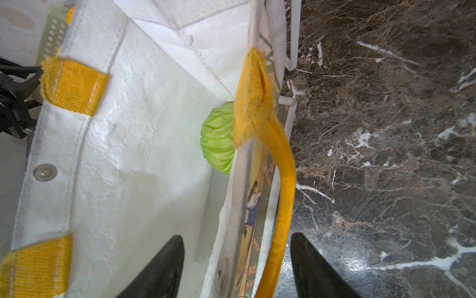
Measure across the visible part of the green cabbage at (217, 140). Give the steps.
Real size ≈ 8.1 cm
Edges: (216, 108), (218, 170)
Size in the image = sqrt((218 - 216)^2 + (170 - 108)^2) = 62 px
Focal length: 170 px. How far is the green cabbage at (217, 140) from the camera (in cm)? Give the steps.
Distance = focal length * real size / size in the image = 170 * 8.1 / 62 = 22.2 cm
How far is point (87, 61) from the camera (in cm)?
14.2
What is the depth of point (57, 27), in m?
0.44
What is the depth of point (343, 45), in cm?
26.8
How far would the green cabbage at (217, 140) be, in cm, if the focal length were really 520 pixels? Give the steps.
Distance = focal length * real size / size in the image = 520 * 8.1 / 62 = 67.9 cm
